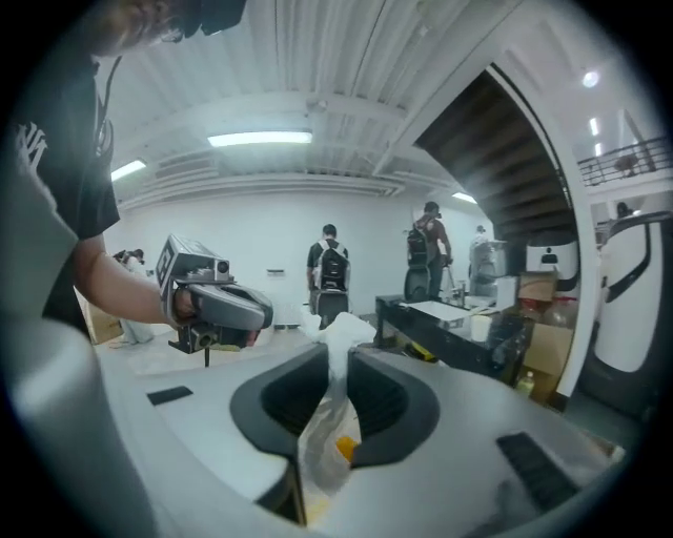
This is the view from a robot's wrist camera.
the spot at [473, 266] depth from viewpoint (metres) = 1.59
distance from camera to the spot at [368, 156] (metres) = 2.06
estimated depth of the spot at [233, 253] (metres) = 2.47
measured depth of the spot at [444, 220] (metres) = 2.98
